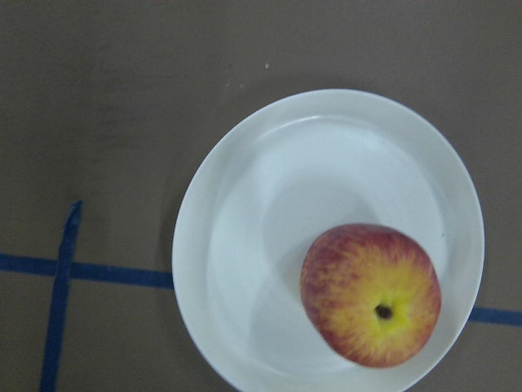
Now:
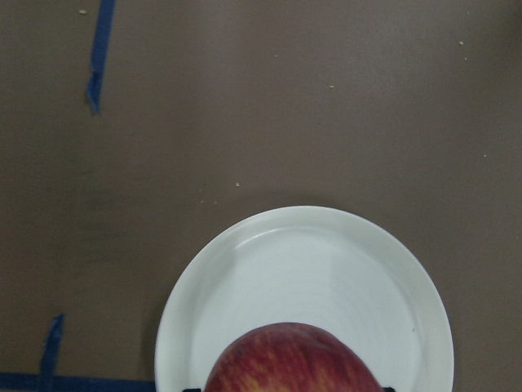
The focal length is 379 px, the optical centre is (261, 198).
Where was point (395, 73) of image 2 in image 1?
out of view
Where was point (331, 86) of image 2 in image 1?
out of view
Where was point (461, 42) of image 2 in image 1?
out of view
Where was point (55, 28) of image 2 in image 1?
out of view
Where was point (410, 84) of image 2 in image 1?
out of view
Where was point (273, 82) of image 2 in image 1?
out of view
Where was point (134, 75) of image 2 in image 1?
out of view
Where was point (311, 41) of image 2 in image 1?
out of view
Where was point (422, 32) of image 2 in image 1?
out of view
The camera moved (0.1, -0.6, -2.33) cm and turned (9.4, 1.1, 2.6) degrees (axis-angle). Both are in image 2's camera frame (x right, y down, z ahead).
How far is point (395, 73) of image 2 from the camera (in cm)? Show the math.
In image 1: out of view, so can't triangulate
Depth ≈ 28.9 cm
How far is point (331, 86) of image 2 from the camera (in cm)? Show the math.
In image 1: out of view, so can't triangulate
Depth ≈ 28.1 cm
